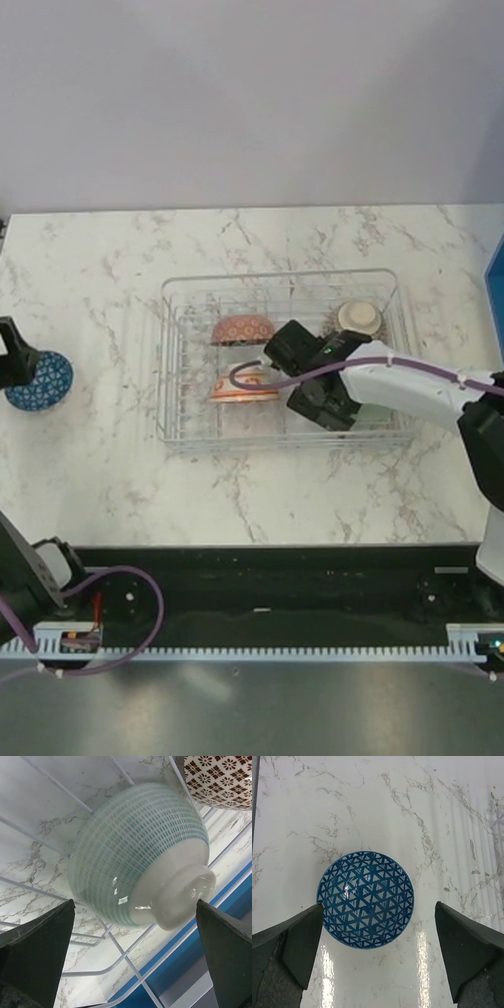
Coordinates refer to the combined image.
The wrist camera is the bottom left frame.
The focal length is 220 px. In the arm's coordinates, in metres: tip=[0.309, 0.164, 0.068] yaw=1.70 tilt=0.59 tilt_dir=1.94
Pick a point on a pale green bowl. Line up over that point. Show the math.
Pale green bowl: at (138, 853)
Going straight down, the gripper lands at: (97, 861)
Error right in the image ≈ 0.003 m
Error up in the image ≈ 0.042 m
Image right, in the arm's axes = (cos(yaw), sin(yaw)) = (cos(1.70), sin(1.70)) = (-0.129, 0.992)
Image up, in the arm's axes = (-sin(yaw), cos(yaw)) = (-0.992, -0.129)
Move = error right × image right + error up × image up = 0.003 × (-0.129, 0.992) + 0.042 × (-0.992, -0.129) = (-0.042, -0.002) m
New position = tip + move = (0.309, 0.164) + (-0.042, -0.002) = (0.267, 0.162) m
Distance to move = √((-0.042)² + (-0.002)²) = 0.042 m
Lined up to begin with (within 0.02 m)? 0.042 ≥ 0.02, so no
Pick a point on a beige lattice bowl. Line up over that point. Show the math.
Beige lattice bowl: at (232, 770)
Going straight down, the gripper lands at: (97, 861)
Error right in the image ≈ 0.070 m
Error up in the image ≈ 0.077 m
Image right, in the arm's axes = (cos(yaw), sin(yaw)) = (cos(1.70), sin(1.70)) = (-0.129, 0.992)
Image up, in the arm's axes = (-sin(yaw), cos(yaw)) = (-0.992, -0.129)
Move = error right × image right + error up × image up = 0.070 × (-0.129, 0.992) + 0.077 × (-0.992, -0.129) = (-0.085, 0.060) m
New position = tip + move = (0.309, 0.164) + (-0.085, 0.060) = (0.224, 0.224) m
Distance to move = √((-0.085)² + 0.060²) = 0.104 m
Lined up to begin with (within 0.02 m)? 0.104 ≥ 0.02, so no
